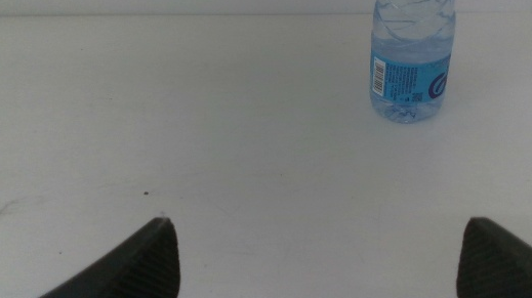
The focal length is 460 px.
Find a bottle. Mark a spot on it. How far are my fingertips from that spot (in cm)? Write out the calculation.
Where the fingertips would meet: pixel (320, 251), depth ≈ 11.9 cm
Bottle: pixel (413, 26), depth ≈ 35.4 cm
Forward = object depth - fingertip depth = 35.4 - 11.9 = 23.5 cm
Right of the fingertips ≈ 8.4 cm
Down from the fingertips ≈ -10.9 cm
Distance = sqrt(forward^2 + right^2 + down^2) = sqrt(23.5^2 + 8.4^2 + (-10.9)^2) = 27.2 cm
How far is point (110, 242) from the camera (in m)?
0.31
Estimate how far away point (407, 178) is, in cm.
35.3
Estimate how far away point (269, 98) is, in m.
0.45
